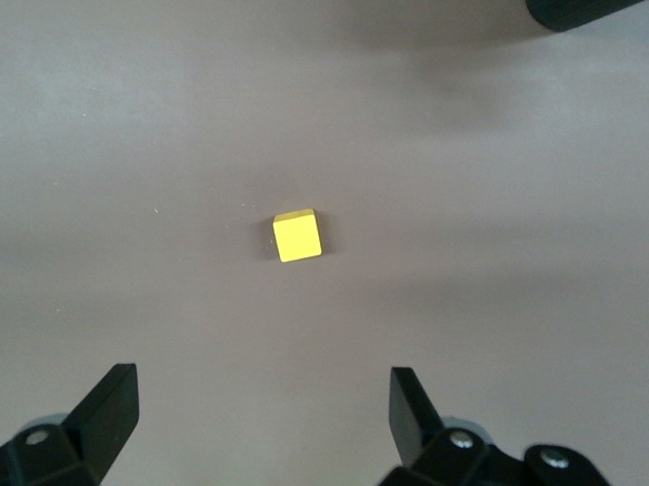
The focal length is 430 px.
In the wrist camera image, pointing straight at the yellow block requires the gripper to move up.
Horizontally, the yellow block is offset from the gripper to the right.
The approach-axis offset between the TCP and the yellow block is 34 cm.
